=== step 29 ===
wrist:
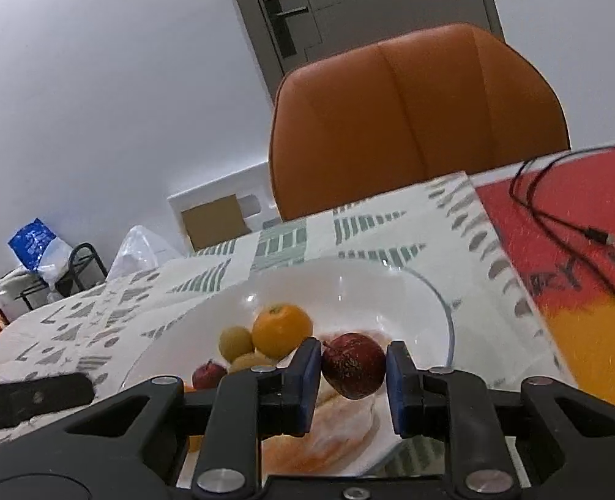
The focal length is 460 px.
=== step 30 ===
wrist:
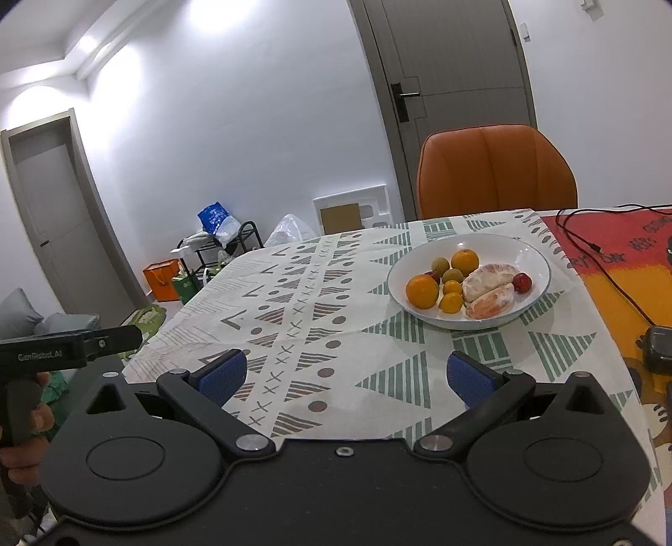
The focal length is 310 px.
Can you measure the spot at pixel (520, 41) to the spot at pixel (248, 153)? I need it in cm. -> 178.1 centimeters.
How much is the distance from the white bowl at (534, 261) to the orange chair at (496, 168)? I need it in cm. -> 54.7 centimeters.
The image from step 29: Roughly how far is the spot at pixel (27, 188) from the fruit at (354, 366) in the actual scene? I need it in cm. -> 214.6 centimeters.
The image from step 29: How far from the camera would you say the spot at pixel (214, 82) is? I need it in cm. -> 158.1 centimeters.
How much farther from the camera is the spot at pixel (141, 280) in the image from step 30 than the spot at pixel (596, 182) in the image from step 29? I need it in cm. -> 213.1 centimeters.
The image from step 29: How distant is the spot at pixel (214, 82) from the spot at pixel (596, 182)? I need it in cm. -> 147.5 centimeters.
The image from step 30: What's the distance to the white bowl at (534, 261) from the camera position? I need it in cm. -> 34.8 centimeters.
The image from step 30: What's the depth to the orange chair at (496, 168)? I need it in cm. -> 77.5 centimeters.
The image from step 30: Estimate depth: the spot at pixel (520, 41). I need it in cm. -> 112.8 centimeters.
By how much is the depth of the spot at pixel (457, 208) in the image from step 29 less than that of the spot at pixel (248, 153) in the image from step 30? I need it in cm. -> 145.5 centimeters.
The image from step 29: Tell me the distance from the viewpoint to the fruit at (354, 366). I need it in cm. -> 12.5 centimeters.
